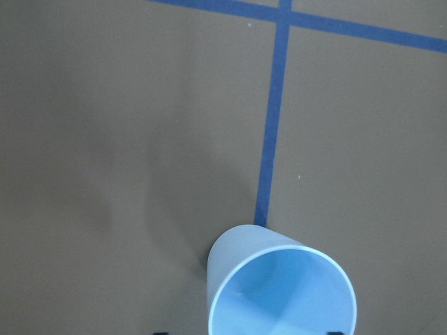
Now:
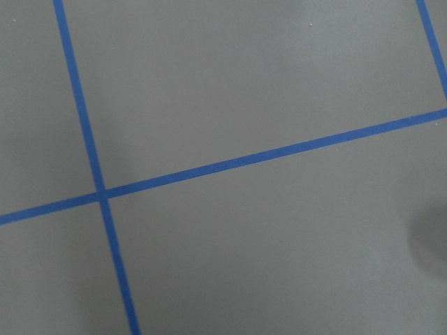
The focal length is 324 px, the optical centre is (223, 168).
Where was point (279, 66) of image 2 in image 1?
out of view
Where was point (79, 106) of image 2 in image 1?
out of view
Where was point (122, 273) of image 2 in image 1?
out of view
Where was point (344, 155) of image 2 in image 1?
[81, 14]
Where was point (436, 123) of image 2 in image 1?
[248, 25]
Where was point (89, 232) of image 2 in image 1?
out of view
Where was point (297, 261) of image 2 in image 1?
out of view
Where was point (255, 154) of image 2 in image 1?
out of view
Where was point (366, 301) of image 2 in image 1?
[38, 255]
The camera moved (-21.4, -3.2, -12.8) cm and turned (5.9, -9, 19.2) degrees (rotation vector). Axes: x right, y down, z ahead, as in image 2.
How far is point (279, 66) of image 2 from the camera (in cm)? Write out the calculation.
In image 1: out of view, so can't triangulate
Depth by eye ≈ 35.9 cm
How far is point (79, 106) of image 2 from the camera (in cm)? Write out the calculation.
In image 1: out of view, so can't triangulate
Depth by eye ≈ 35.1 cm
